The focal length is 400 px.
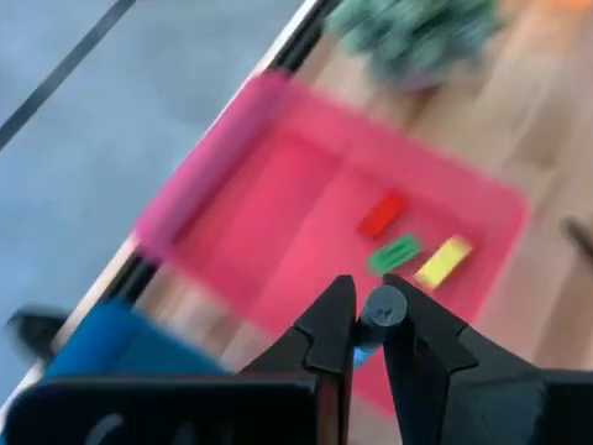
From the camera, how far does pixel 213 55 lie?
5.275 ft

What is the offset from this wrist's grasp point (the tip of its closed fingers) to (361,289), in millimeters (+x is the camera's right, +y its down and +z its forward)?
(36, 39, 237)

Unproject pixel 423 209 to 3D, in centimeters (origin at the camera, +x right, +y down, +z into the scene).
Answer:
(11.7, -1.2, 36.1)

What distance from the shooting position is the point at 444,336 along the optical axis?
69mm

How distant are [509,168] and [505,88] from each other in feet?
0.305

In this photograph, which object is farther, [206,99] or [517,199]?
[206,99]

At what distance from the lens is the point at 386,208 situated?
35.8 centimetres

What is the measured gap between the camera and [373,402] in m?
0.311

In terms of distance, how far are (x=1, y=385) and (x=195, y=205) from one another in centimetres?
130.7

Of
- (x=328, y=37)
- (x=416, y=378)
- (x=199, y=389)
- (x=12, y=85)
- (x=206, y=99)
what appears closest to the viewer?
(x=199, y=389)

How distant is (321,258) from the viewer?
14.17 inches

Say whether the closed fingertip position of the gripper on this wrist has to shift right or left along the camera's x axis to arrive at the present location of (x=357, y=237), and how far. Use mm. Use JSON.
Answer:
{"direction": "right", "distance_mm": 35}

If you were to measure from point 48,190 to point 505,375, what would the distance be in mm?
1714

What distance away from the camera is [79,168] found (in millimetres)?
1518

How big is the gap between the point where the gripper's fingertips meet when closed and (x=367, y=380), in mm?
238

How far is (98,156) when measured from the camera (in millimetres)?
1522

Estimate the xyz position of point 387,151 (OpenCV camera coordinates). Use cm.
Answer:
(8.1, -6.3, 35.2)

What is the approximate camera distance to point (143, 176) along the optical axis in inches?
57.38

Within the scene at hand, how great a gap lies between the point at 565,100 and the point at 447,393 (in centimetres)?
42.8

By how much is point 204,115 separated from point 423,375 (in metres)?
1.539

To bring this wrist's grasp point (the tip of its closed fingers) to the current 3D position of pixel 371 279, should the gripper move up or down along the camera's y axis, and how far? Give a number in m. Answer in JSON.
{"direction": "down", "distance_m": 0.030}

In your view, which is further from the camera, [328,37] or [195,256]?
[328,37]

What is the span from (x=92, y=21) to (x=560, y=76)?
1930 millimetres

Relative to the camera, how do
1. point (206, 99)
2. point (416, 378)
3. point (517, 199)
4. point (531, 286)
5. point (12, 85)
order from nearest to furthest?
point (416, 378) < point (517, 199) < point (531, 286) < point (206, 99) < point (12, 85)

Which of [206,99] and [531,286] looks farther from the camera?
[206,99]

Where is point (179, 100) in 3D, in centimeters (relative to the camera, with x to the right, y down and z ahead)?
(-43.3, -45.6, 155.2)

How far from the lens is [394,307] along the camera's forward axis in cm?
8.4
